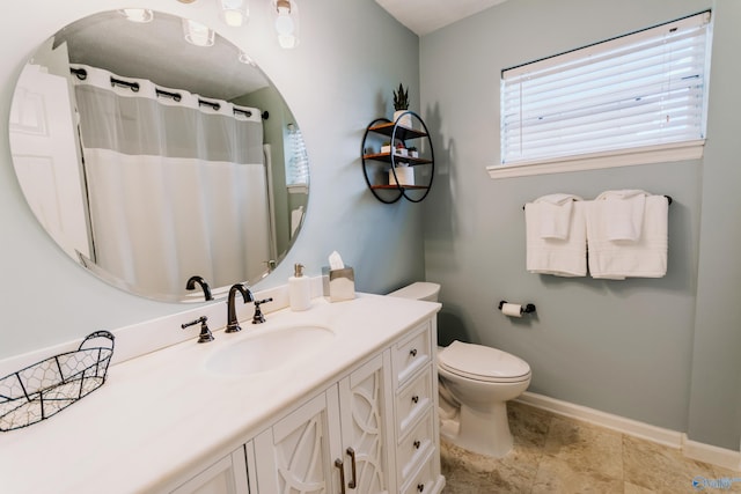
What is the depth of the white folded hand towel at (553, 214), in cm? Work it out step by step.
Opposite edges: (533, 201), (580, 201)
True size ≈ 25.3 cm
Size in the image = 580 − 533 = 47 px
Focal length ≈ 330 px
Distance = focal length × true size / size in the image = 330 × 25.3 / 47 = 177.6 cm
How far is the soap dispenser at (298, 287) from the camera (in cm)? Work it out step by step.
Opposite edges: (299, 263), (299, 311)
True size ≈ 19.5 cm
Size in the image = 311 − 263 = 48 px
Distance = focal length × true size / size in the image = 330 × 19.5 / 48 = 134.1 cm
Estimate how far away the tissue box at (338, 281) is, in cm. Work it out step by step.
Opposite edges: (339, 268), (339, 301)
True size ≈ 14.7 cm
Size in the image = 301 − 268 = 33 px
Distance = focal length × true size / size in the image = 330 × 14.7 / 33 = 147.0 cm
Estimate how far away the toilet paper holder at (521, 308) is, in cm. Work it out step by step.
Opposite edges: (498, 305), (536, 309)
True size ≈ 23.1 cm
Size in the image = √((536 − 498)² + (309 − 305)²) = 38 px
Distance = focal length × true size / size in the image = 330 × 23.1 / 38 = 200.6 cm
